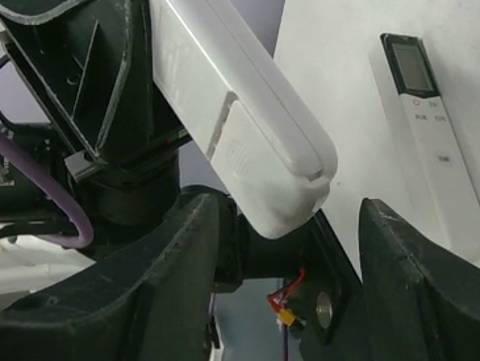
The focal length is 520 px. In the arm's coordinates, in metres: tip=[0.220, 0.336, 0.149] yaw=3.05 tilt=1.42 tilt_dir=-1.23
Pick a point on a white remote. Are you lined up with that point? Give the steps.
White remote: pixel (450, 218)
Going straight down, the gripper lands at: (286, 208)
Gap right in the image ≈ -0.088 m, ignoring height (the point only appears right of the landing spot because of the viewpoint)
Gap up in the image ≈ 0.010 m
Image right, in the arm's axes = (cos(yaw), sin(yaw)) = (cos(3.05), sin(3.05)) = (-0.996, 0.091)
Image up, in the arm's axes = (-sin(yaw), cos(yaw)) = (-0.091, -0.996)
Move = gap right × image right + gap up × image up = -0.088 × (-0.996, 0.091) + 0.010 × (-0.091, -0.996) = (0.087, -0.018) m
Target = tip + move = (0.220, 0.336) + (0.087, -0.018) = (0.307, 0.318) m
Distance to move = √(0.087² + (-0.018)²) = 0.089 m
Lined up (within 0.02 m)? 0.089 ≥ 0.02, so no
